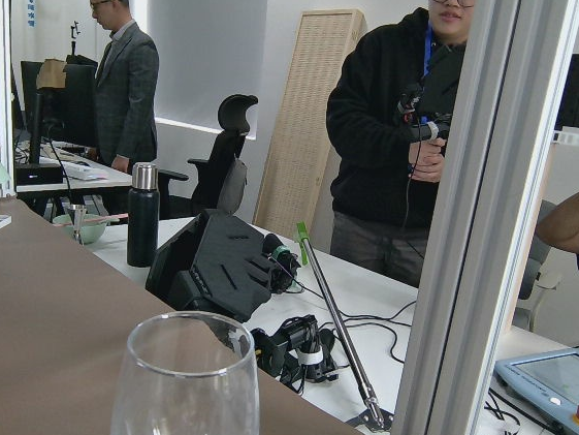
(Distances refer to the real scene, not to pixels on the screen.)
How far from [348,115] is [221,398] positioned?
1.207m

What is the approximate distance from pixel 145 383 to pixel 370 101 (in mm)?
1252

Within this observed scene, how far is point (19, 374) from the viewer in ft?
1.677

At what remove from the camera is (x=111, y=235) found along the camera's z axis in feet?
4.357

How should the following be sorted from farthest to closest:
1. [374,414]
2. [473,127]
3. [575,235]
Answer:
[575,235], [374,414], [473,127]

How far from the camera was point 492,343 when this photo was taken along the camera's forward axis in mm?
363

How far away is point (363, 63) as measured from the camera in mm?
1363

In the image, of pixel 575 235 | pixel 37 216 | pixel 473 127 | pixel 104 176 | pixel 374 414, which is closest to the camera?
pixel 473 127

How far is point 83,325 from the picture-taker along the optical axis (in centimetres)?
62.8

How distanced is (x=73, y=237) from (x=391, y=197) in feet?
2.830

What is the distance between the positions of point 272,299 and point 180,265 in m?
0.250

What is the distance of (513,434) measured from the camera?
0.683 meters

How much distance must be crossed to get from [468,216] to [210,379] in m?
0.229

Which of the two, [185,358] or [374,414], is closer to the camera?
[185,358]

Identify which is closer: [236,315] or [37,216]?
[236,315]

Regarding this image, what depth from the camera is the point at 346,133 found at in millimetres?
1343

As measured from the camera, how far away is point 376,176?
4.549ft

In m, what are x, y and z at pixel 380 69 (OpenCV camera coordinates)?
(0.251, -0.409, 1.338)

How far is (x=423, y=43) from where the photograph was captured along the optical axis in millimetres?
1305

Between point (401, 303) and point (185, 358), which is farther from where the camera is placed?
point (401, 303)

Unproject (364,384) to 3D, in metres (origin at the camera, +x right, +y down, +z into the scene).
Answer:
(0.110, 0.245, 0.698)

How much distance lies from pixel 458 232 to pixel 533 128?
0.088 metres

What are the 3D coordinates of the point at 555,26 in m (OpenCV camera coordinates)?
(0.167, -0.120, 0.306)
